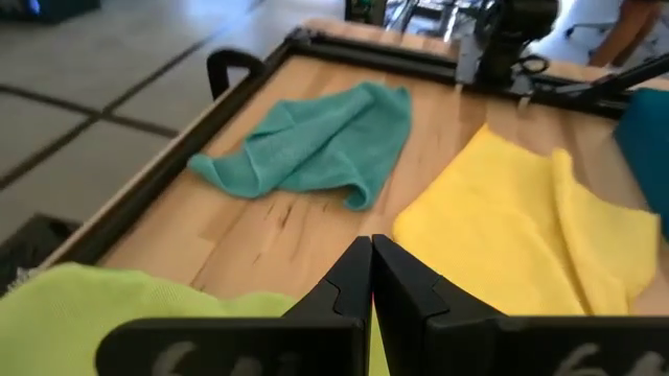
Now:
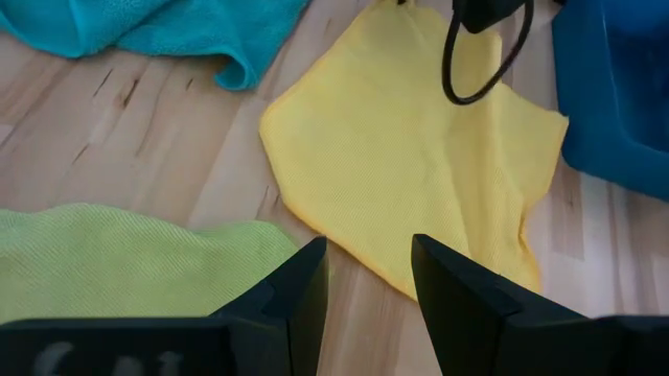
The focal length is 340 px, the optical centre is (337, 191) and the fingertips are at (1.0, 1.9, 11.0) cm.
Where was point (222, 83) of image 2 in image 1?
[348, 205]
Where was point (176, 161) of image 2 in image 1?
[319, 263]
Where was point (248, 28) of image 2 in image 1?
[364, 167]
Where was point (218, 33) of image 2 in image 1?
[345, 172]
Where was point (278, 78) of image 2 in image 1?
[388, 199]
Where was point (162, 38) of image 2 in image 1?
[307, 179]
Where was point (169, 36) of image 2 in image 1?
[312, 177]
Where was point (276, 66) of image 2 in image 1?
[385, 190]
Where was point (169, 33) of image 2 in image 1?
[311, 176]
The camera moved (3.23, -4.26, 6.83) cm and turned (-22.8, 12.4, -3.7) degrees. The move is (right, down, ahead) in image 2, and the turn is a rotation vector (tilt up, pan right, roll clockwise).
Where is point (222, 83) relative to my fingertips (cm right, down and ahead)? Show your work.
Match in image 1: (348, 205)
Lens distortion: small
Without the rotation = (348, 205) rotated by (22.8, -12.4, 3.7) degrees = (275, 61)
Disparity in x = 275 - 222 = 53 px
Pixels from centre = 275 - 337 = -62 px
Depth = (focal length * move right - pixels from centre * move ahead) / disparity = (340 * 3.23 - (-62) * 6.83) / 53 = (1098.2 - (-423.46)) / 53 = 1521.66 / 53 = 28.7 cm
Right of the camera = (x - centre x) * depth / focal length = (222 - 337) * 28.7 / 340 = -9.7 cm
Down from the camera = (y - centre y) * depth / focal length = (83 - 191) * 28.7 / 340 = -9.1 cm
From the fingertips = (right, down, depth) - fingertips = (-9.7, -9.1, 28.7) - (1.0, 1.9, 11.0) = (-10.7, -11.0, 17.7) cm
If I closed now, would that point be between the fingertips? no
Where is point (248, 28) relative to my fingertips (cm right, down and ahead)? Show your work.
Match in image 1: (364, 167)
Lens distortion: small
Without the rotation = (364, 167) rotated by (22.8, -12.4, 3.7) degrees = (294, 17)
Disparity in x = 294 - 248 = 46 px
Pixels from centre = 294 - 337 = -43 px
Depth = (focal length * move right - pixels from centre * move ahead) / disparity = (340 * 3.23 - (-43) * 6.83) / 46 = (1098.2 - (-293.69)) / 46 = 1391.89 / 46 = 30.3 cm
Right of the camera ≈ -8.0 cm
Down from the camera ≈ -14.6 cm
From the fingertips = (right, down, depth) - fingertips = (-8.0, -14.6, 30.3) - (1.0, 1.9, 11.0) = (-9.0, -16.5, 19.3) cm
If I closed now, would that point be between the fingertips? no
